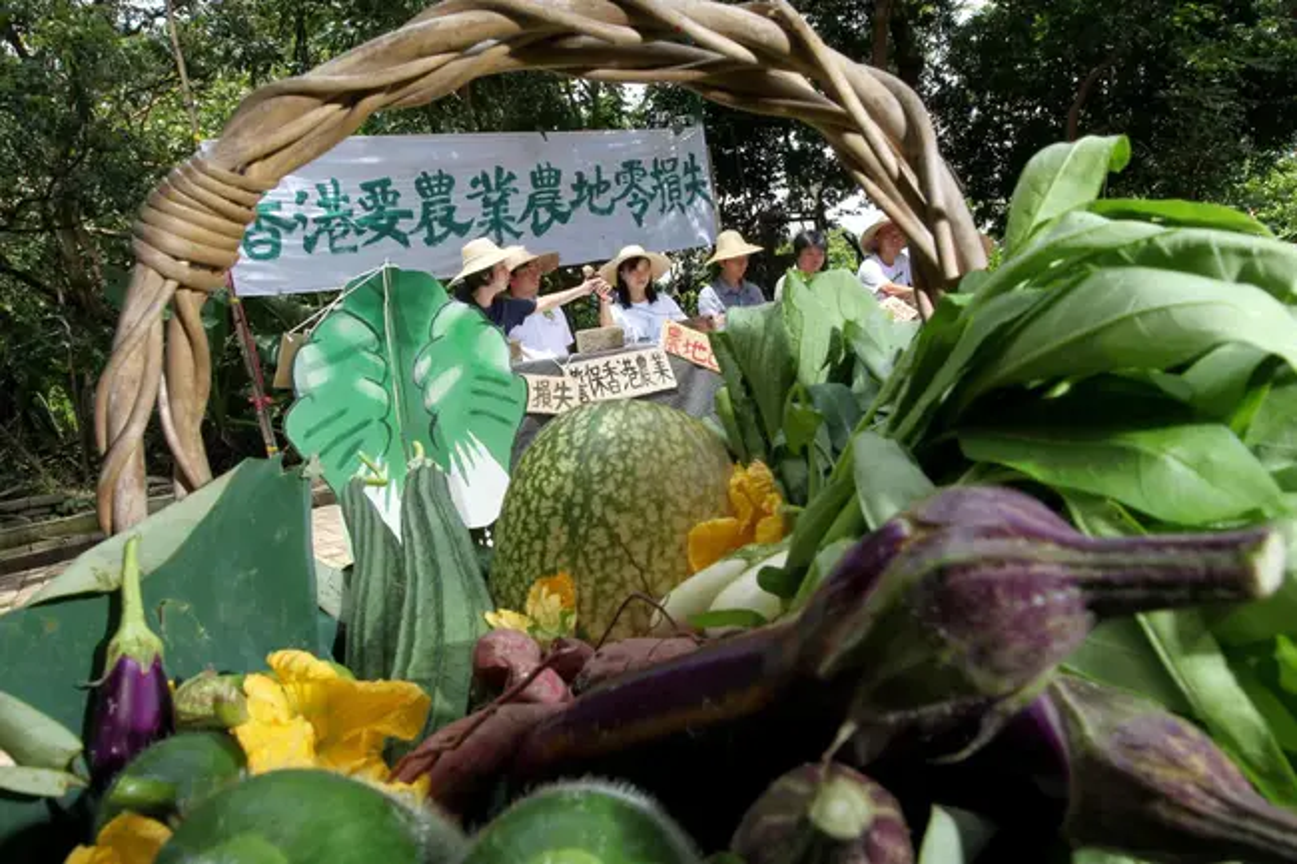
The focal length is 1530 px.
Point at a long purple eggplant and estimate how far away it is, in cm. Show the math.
Position in the image: (922, 631)
Endpoints: (521, 745), (1270, 529)
Size in the image = √((1270 - 521)² + (745 - 529)²) = 780 px
Actual size ≈ 24.0 cm
Depth = focal length · actual size / size in the image = 1530 · 24.0 / 780 = 47.1 cm
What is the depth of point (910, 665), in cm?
47.2
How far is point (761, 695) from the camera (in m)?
0.517
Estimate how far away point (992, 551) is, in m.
0.464
